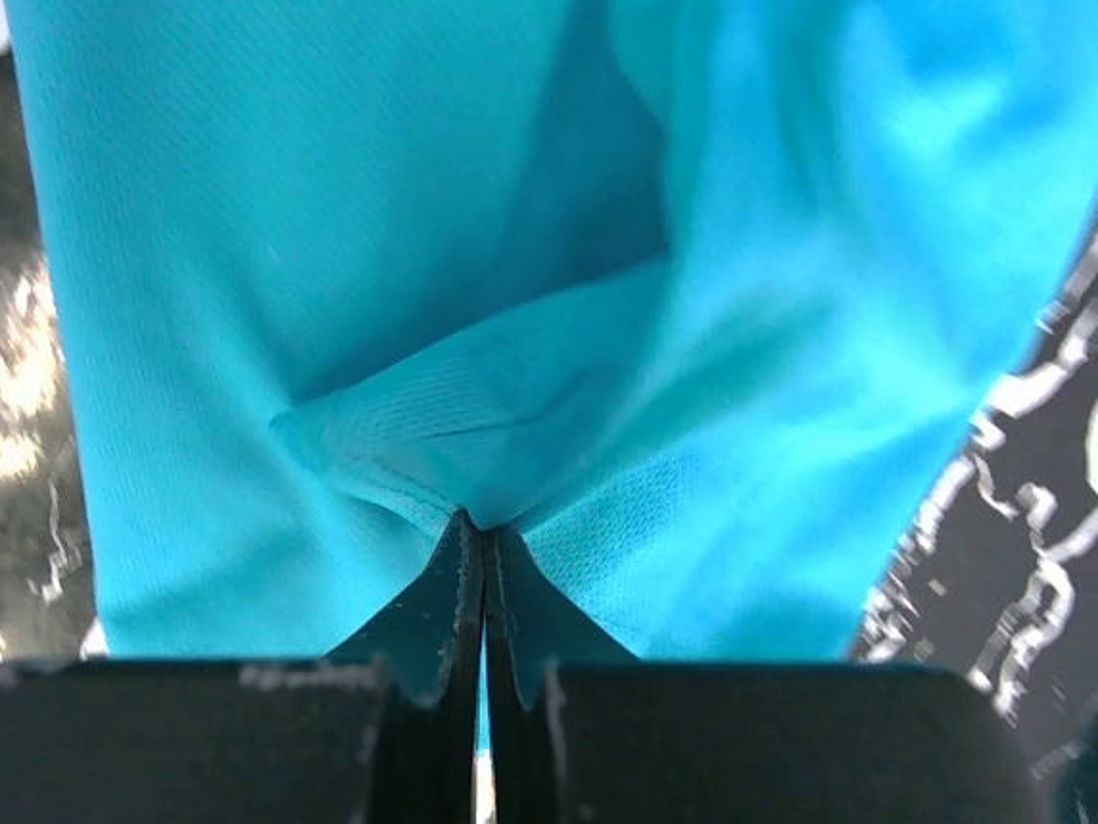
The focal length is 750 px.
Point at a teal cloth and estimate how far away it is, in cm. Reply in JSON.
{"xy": [644, 264], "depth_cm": 14.3}
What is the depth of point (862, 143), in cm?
13.8
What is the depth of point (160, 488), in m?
0.142
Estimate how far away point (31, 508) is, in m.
0.145
